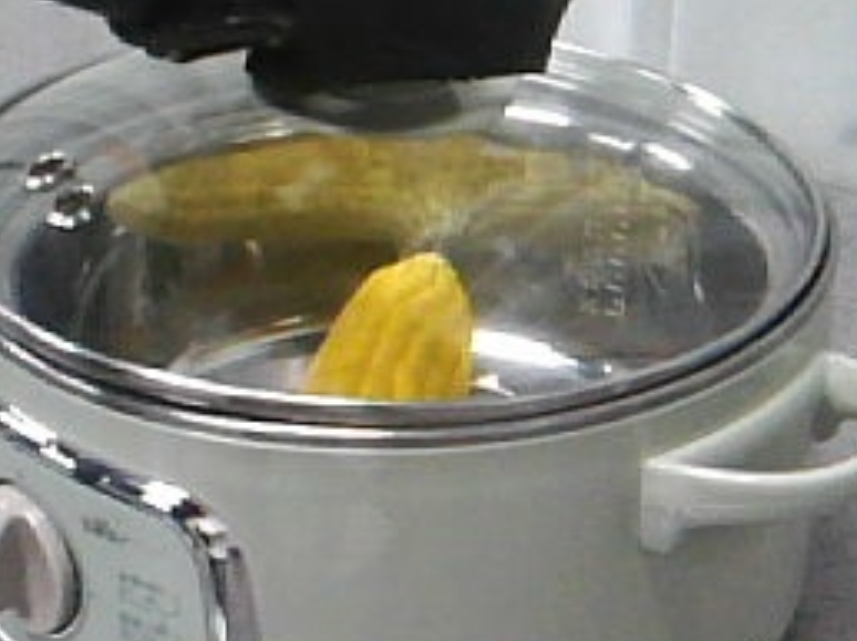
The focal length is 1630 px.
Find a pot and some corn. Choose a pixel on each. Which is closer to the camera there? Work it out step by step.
Pot: pixel (377, 612), depth ≈ 37.1 cm
Corn: pixel (406, 330), depth ≈ 48.1 cm
Depths: 37.1 < 48.1
Answer: pot
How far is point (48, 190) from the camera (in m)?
0.476
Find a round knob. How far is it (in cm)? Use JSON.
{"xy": [14, 562], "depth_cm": 40.6}
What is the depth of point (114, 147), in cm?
50.0
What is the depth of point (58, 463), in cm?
38.1
